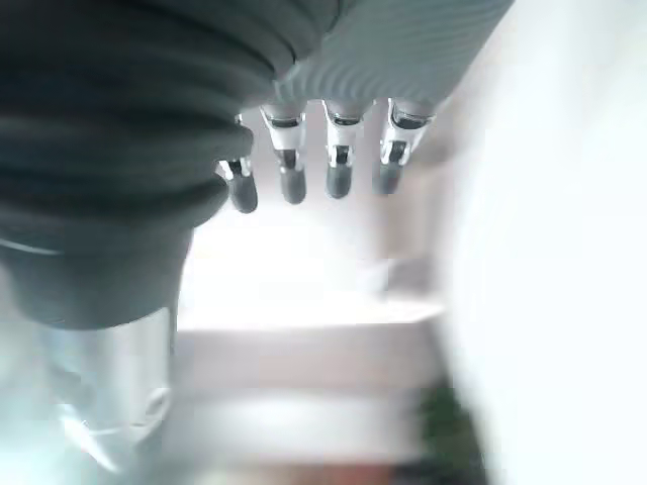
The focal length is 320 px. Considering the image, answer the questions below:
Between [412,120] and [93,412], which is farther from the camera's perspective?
[412,120]

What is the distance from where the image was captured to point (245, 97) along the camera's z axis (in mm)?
66

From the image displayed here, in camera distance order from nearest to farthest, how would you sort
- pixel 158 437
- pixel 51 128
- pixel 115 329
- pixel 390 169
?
pixel 51 128 < pixel 115 329 < pixel 158 437 < pixel 390 169

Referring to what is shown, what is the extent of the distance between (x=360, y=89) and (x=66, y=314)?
9.1 cm

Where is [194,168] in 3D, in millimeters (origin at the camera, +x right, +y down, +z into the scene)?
(-22, -17, 60)

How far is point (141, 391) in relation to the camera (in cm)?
7.8

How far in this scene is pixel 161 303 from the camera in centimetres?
7.1

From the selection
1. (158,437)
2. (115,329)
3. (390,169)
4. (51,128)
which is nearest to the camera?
(51,128)

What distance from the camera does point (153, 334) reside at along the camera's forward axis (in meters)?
0.07

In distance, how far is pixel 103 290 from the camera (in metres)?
0.06

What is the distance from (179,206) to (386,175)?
131mm

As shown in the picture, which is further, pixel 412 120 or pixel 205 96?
pixel 412 120

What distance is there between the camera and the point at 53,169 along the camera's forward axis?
0.05 m

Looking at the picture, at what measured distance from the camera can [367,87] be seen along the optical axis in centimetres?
9.2

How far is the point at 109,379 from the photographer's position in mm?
71

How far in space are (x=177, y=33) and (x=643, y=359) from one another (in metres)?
0.52

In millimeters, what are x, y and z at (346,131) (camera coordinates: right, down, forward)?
(16, -55, 139)

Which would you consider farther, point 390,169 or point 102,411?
point 390,169

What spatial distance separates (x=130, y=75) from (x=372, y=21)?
0.05 m

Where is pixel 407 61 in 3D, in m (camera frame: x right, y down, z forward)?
(0.025, -0.049, 0.080)

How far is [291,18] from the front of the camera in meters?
0.06

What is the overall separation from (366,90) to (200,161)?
5.8 cm

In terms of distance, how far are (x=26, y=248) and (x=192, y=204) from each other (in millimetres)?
27
